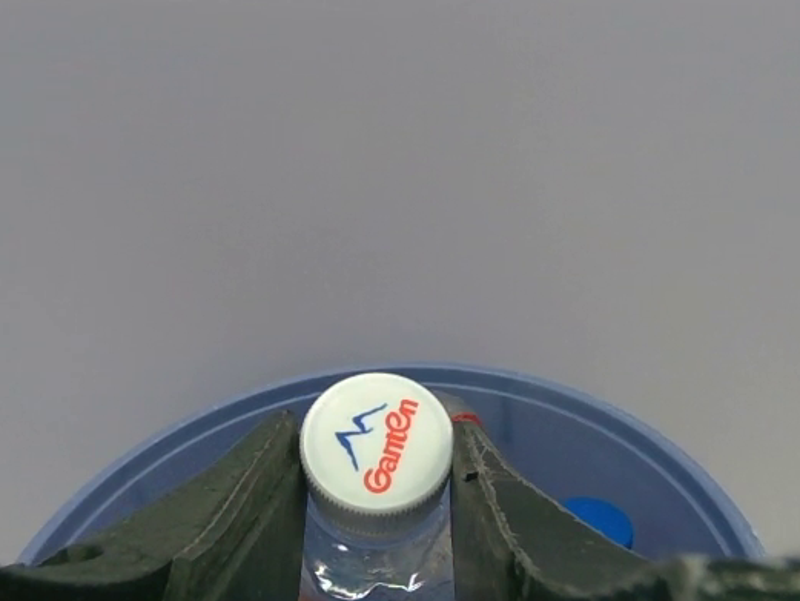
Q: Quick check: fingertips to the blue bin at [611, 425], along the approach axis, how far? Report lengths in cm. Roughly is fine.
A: ~6 cm
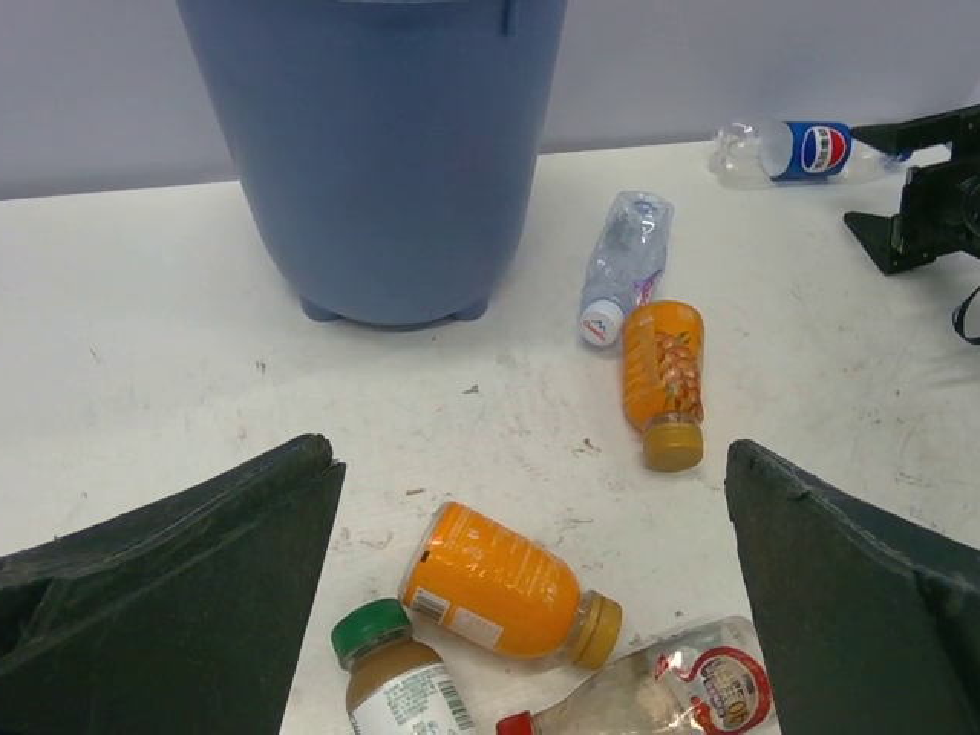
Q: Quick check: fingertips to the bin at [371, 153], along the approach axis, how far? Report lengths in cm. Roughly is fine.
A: ~25 cm
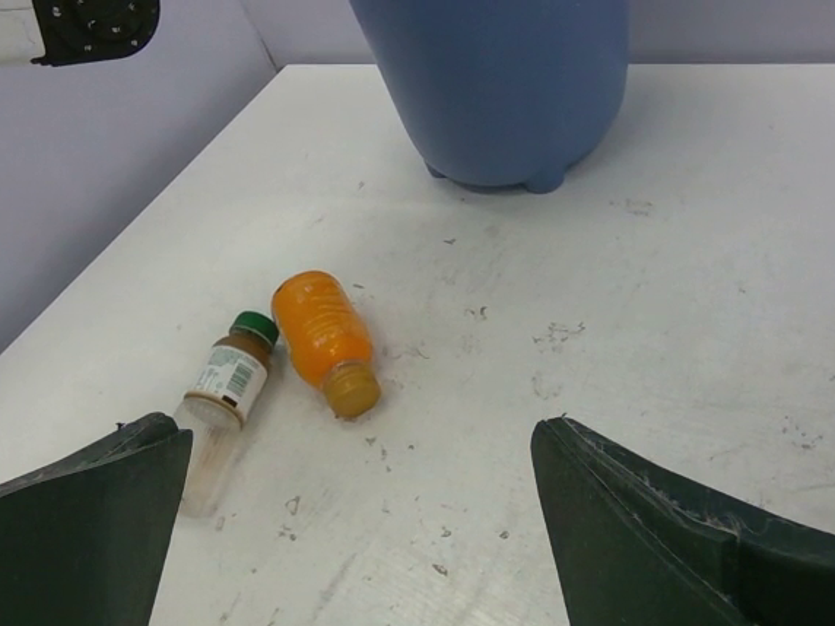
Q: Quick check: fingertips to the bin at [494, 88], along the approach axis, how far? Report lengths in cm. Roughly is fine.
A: ~38 cm
